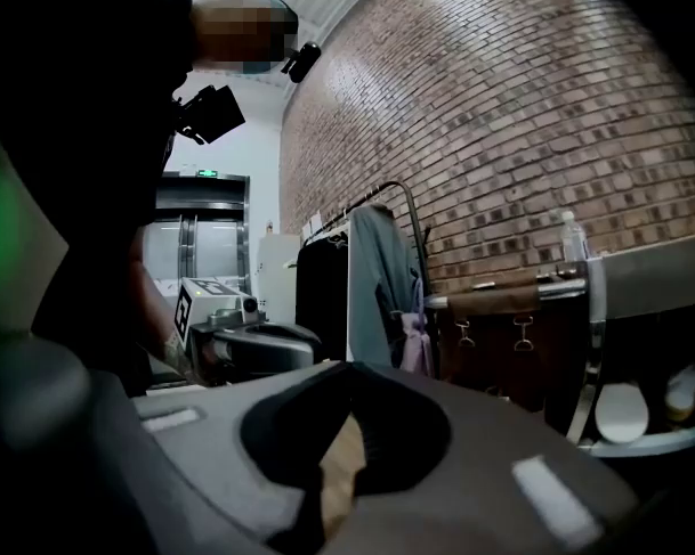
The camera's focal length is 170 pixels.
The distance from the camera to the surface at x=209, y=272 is 2.29 metres.
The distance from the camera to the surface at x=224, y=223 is 2.44 metres.
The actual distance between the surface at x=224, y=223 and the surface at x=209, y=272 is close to 0.83 metres.
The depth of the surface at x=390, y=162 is 0.89 metres.
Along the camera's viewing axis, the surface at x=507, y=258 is 0.49 metres out.
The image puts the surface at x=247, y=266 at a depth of 2.50 metres.
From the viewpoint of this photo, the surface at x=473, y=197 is 0.57 metres away.
